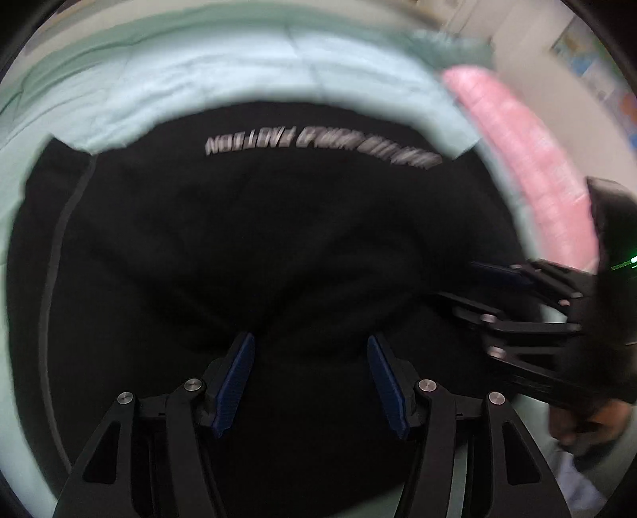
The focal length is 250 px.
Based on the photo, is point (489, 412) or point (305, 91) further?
point (305, 91)

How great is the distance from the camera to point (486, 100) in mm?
461

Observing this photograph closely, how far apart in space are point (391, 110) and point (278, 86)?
0.185m

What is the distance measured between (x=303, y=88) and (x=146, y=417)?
406 millimetres

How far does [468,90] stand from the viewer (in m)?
0.491

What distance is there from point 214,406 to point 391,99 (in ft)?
1.577

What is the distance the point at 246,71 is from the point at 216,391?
1.392 ft

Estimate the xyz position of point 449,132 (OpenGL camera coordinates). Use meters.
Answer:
(0.260, 0.266, -0.371)

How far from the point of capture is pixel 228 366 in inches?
3.41

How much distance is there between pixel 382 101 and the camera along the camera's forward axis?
33.8 centimetres

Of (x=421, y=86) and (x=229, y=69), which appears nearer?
(x=229, y=69)

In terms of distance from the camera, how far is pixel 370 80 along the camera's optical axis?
36.5cm

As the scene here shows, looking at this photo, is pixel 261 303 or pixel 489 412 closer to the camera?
pixel 489 412

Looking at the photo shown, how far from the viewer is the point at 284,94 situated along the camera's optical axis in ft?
0.921

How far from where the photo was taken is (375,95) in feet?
1.117

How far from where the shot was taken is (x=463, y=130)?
40.7 cm

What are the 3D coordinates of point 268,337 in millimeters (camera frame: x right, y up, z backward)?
(-24, -35, -123)
